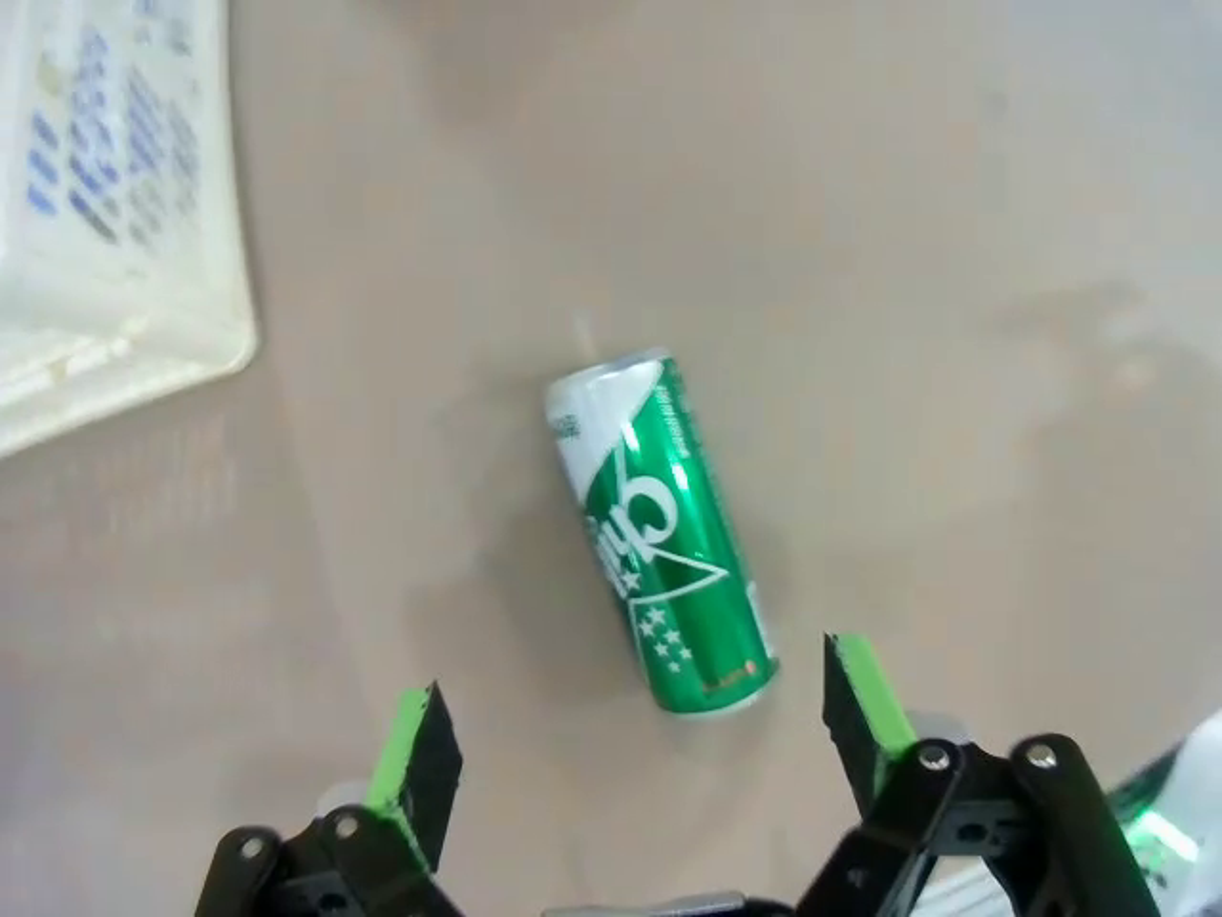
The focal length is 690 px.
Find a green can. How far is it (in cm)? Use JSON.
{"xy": [638, 469], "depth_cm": 23.8}
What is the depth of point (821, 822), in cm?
30.2
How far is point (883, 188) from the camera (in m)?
0.293
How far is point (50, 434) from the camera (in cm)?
25.6
